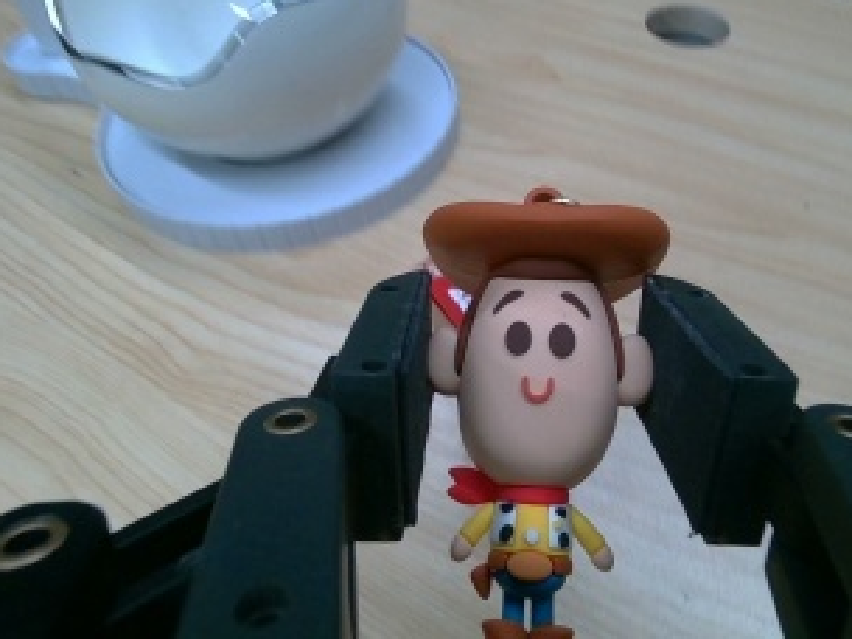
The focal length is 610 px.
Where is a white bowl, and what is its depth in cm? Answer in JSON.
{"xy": [234, 57], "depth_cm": 20.0}
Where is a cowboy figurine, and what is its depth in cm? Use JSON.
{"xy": [539, 365], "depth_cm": 7.7}
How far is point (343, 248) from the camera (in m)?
0.253
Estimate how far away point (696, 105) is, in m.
0.312
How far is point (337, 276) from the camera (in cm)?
24.4
